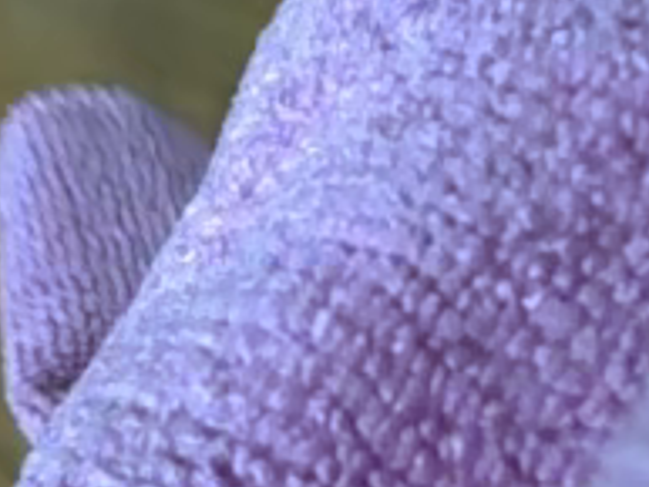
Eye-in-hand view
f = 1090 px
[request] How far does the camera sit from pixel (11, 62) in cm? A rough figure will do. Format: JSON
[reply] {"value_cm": 22}
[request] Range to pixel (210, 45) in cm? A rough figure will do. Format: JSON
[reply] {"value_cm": 20}
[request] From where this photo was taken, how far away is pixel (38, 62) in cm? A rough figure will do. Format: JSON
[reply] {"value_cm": 21}
